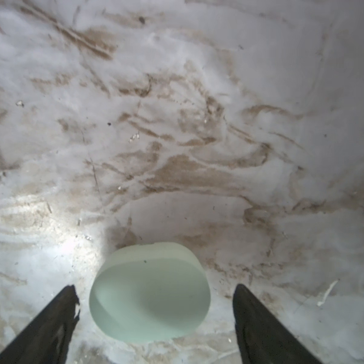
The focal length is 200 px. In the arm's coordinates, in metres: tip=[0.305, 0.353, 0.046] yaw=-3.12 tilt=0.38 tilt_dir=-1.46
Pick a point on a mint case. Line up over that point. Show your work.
Mint case: at (149, 293)
Where the gripper would land: (152, 297)
Error right in the image ≈ -0.002 m
Error up in the image ≈ 0.002 m
Image right, in the arm's axes = (cos(yaw), sin(yaw)) = (cos(-3.12), sin(-3.12)) = (-1.000, -0.022)
Image up, in the arm's axes = (-sin(yaw), cos(yaw)) = (0.022, -1.000)
Move = error right × image right + error up × image up = -0.002 × (-1.000, -0.022) + 0.002 × (0.022, -1.000) = (0.002, -0.002) m
Goal = tip + move = (0.305, 0.353) + (0.002, -0.002) = (0.307, 0.351) m
Distance to move = √(0.002² + (-0.002)²) = 0.003 m
Already lined up (within 0.02 m)? 0.003 < 0.02, so yes
